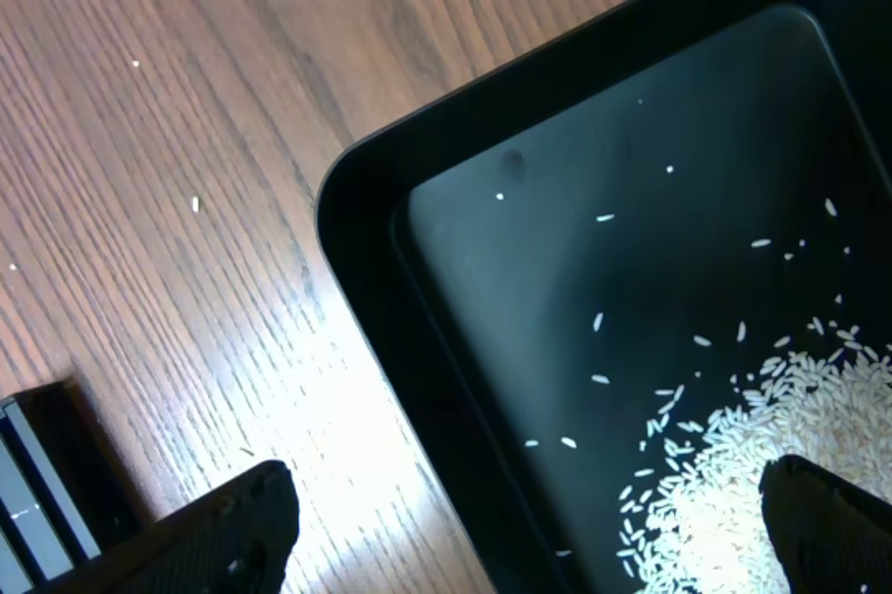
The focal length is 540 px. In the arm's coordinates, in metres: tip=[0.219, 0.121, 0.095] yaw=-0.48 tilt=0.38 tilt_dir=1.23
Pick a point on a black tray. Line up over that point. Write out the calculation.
Black tray: pixel (803, 101)
Going straight down, the gripper lands at: (537, 368)
Offset right in the picture ~ 0.089 m
Offset up in the picture ~ 0.095 m
Picture right, in the arm's axes = (cos(yaw), sin(yaw)) = (cos(-0.48), sin(-0.48)) = (0.887, -0.462)
Picture up, in the arm's axes = (-sin(yaw), cos(yaw)) = (0.462, 0.887)
Move = offset right * picture right + offset up * picture up = 0.089 * (0.887, -0.462) + 0.095 * (0.462, 0.887) = (0.123, 0.043) m
New position = tip + move = (0.219, 0.121) + (0.123, 0.043) = (0.342, 0.164) m
Length of the move = sqrt(0.123**2 + 0.043**2) = 0.130 m
Already lined up (within 0.02 m)? 0.130 >= 0.02, so no
